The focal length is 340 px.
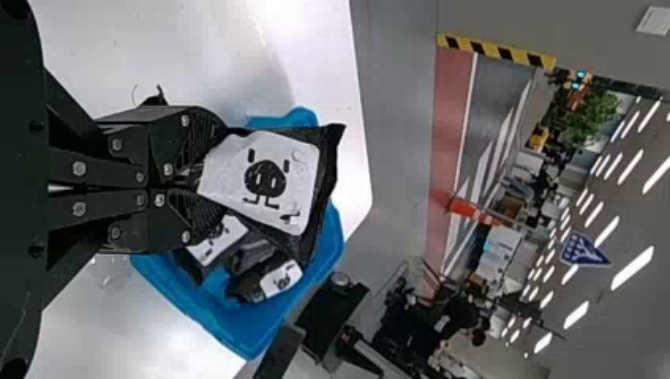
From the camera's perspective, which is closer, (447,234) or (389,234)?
(389,234)

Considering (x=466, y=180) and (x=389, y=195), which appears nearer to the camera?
(x=389, y=195)

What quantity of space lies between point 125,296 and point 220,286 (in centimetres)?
13.1

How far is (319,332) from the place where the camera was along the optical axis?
2239 mm

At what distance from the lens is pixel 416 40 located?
229.4cm

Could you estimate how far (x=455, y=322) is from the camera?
4.294 m

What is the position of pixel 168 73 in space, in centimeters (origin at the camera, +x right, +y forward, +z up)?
(-15.6, 31.6, 10.7)

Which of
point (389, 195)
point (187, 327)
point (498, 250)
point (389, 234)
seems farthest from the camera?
point (498, 250)

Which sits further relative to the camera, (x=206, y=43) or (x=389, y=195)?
(x=389, y=195)

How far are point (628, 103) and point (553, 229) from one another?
3474 millimetres

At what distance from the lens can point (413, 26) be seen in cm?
217.8

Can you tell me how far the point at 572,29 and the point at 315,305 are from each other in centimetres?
230.7

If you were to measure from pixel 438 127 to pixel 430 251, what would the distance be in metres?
2.421

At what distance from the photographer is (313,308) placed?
233.9cm

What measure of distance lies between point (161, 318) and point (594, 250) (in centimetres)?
478.2

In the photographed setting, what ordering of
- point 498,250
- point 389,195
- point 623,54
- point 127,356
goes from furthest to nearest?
point 498,250
point 389,195
point 623,54
point 127,356

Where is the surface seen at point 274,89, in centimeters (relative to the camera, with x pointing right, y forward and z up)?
(-7.7, 42.9, 12.4)

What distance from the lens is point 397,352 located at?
2.218 meters

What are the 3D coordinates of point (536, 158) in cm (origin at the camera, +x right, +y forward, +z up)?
(488.1, 825.3, 71.7)

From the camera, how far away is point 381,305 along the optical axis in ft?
13.814

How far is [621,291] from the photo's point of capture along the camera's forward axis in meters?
4.688

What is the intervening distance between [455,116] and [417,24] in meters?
1.604

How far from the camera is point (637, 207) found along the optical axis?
18.475 ft
